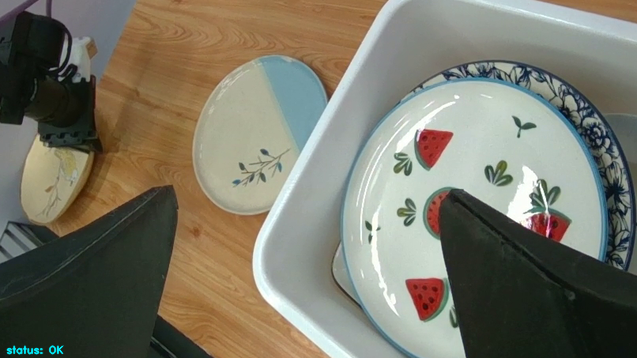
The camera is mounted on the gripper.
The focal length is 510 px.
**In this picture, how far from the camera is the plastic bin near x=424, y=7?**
392 mm

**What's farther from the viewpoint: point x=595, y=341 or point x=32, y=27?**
Point x=32, y=27

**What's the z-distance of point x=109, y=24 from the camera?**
893 mm

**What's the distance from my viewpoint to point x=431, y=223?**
389 mm

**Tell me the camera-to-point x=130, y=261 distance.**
113 mm

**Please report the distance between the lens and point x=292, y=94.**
630 mm

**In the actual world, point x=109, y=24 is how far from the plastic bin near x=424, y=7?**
698 mm

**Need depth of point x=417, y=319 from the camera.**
385 mm

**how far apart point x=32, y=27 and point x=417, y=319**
539 mm

